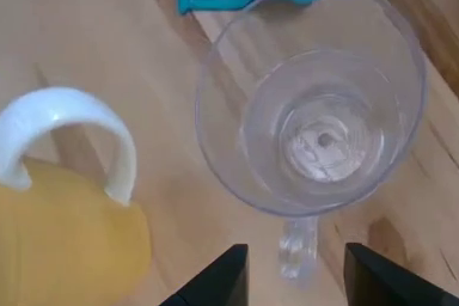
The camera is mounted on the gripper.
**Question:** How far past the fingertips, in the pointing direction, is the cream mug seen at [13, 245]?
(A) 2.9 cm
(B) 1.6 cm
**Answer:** B

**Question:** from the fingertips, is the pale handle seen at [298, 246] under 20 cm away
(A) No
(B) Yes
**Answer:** B

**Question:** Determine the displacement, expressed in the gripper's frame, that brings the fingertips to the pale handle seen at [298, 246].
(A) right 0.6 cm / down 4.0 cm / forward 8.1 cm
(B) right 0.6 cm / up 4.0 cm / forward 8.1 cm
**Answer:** A

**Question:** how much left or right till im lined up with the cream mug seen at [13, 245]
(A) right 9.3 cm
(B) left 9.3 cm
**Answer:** B

